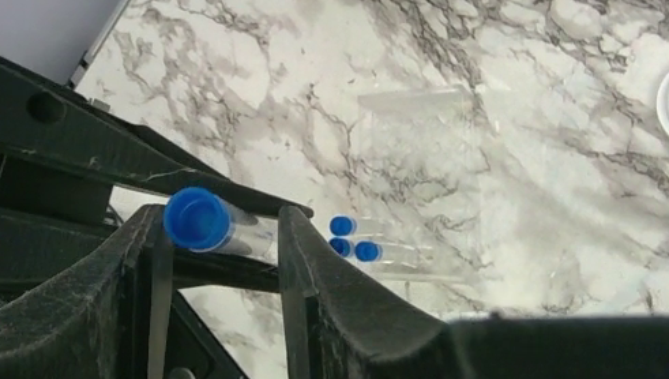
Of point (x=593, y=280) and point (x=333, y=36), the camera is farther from point (x=333, y=36).
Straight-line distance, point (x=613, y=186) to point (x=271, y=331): 268 mm.
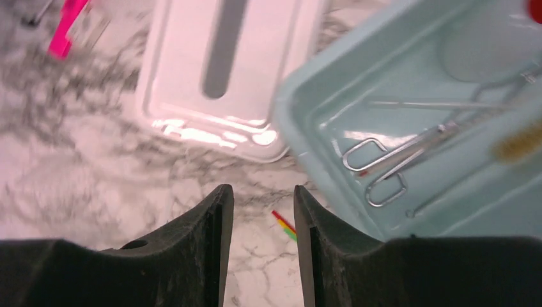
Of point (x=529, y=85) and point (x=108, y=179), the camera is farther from point (x=108, y=179).
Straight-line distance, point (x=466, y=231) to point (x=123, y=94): 462 mm.
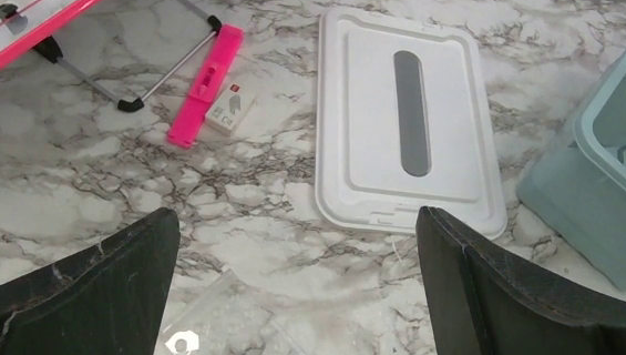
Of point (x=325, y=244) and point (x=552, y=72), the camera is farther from point (x=552, y=72).
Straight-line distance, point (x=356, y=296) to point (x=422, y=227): 330 mm.
